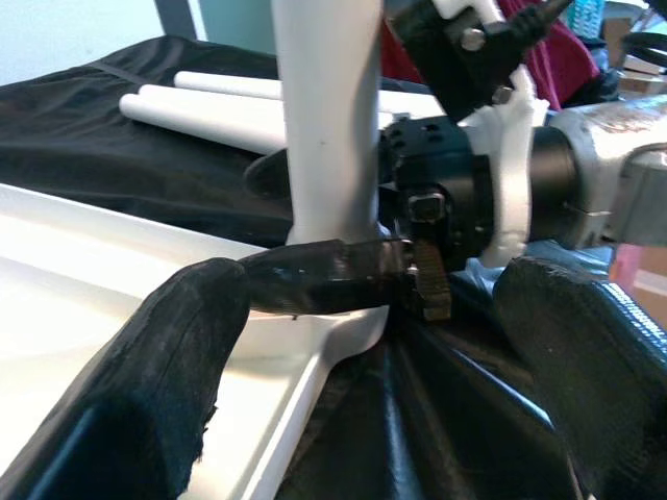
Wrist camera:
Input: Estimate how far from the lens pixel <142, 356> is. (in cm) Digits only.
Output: 6.1
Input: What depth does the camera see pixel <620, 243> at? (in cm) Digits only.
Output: 16.7
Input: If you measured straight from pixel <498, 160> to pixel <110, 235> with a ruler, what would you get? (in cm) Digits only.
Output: 21.7
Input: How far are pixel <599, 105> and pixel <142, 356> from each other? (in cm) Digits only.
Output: 18.0
